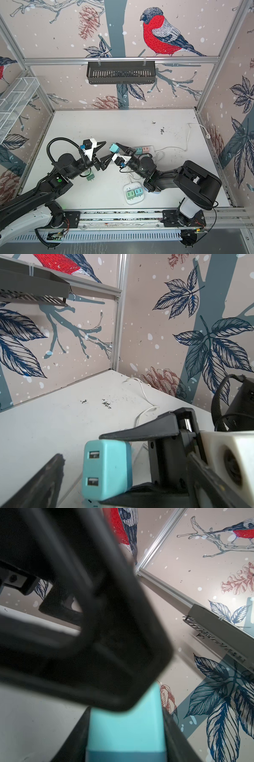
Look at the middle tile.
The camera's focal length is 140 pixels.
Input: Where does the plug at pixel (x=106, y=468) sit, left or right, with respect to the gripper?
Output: left
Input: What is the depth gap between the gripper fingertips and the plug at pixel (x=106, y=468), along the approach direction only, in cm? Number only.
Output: 1.1
